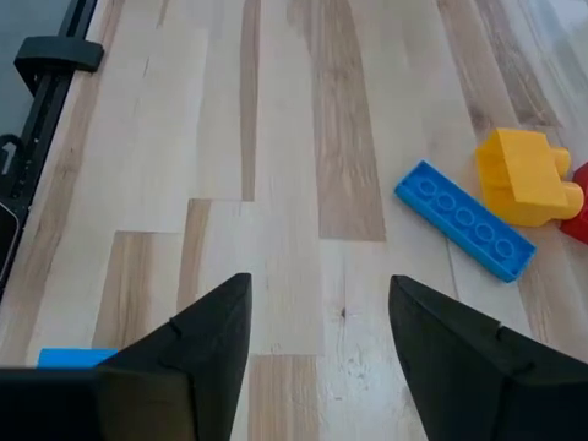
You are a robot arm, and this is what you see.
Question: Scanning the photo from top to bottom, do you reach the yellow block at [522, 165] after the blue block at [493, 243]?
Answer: No

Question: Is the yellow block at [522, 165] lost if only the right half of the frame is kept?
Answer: No

